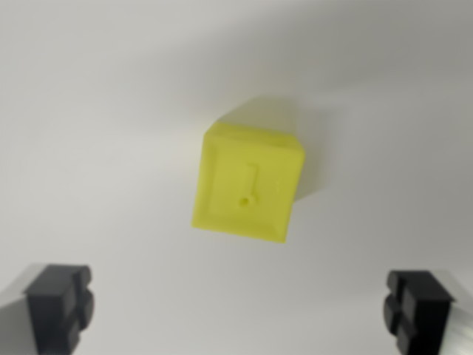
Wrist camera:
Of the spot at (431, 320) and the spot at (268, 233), the spot at (268, 233) is lower.
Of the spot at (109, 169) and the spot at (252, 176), the spot at (109, 169) is lower.
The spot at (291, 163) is 48 millimeters above the tabletop.
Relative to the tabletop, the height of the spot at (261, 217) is 49 millimeters.
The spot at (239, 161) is 50 millimeters above the tabletop.
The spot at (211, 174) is 52 millimeters above the tabletop.
